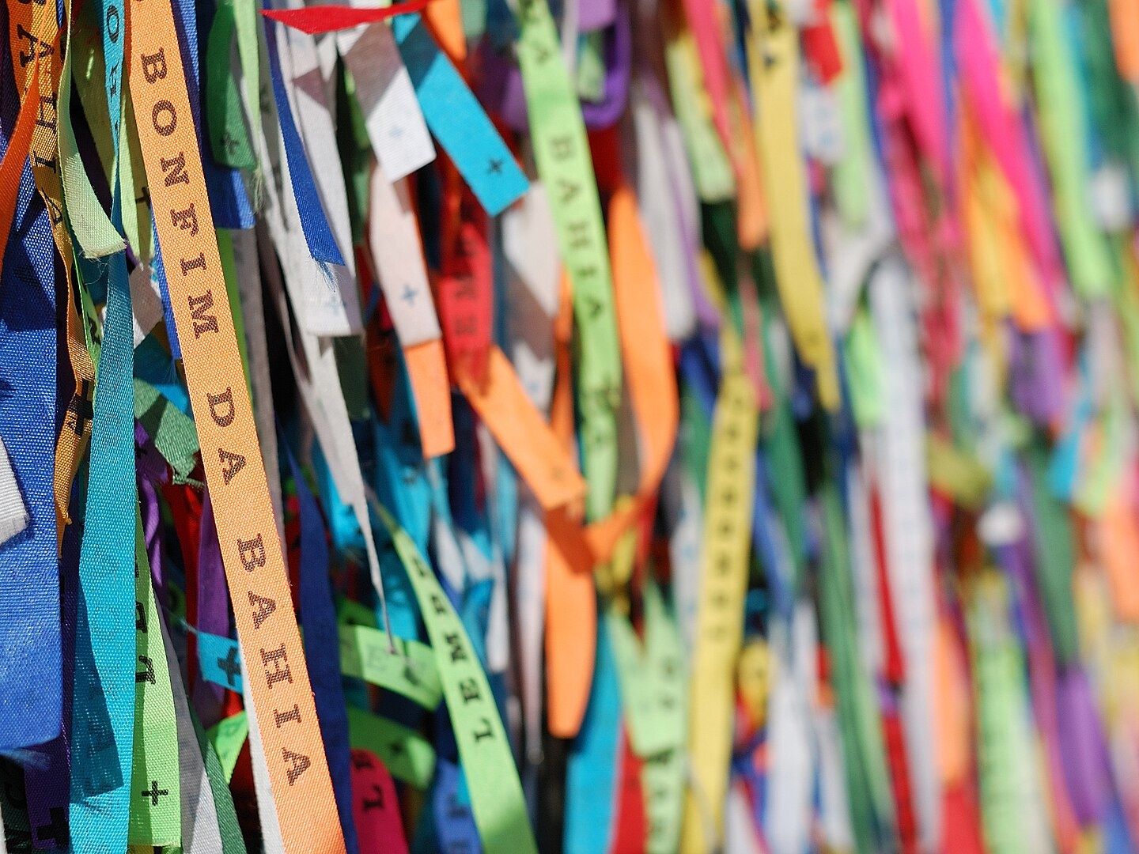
I need to know which is nearer the camera, the blue ribbon at pixel <300, 166> or the surface at <573, 716>.
the blue ribbon at pixel <300, 166>

Give an estimate of the distance between the surface at <410, 409> and the blue ribbon at pixel <300, 166>. Measure in cm.
12.5 cm

What is the Euclidean distance between the surface at <573, 716> and the surface at <426, 58>, in cm?
28.6 cm

In this picture, how far from the camera is the surface at <426, 58>, in cm?
61.7 cm

Distance from camera to the surface at <410, 409>: does it exceed 100 cm?
no

What's the distance from my viewpoint to the surface at <478, 447>, in cm?
66.8 cm

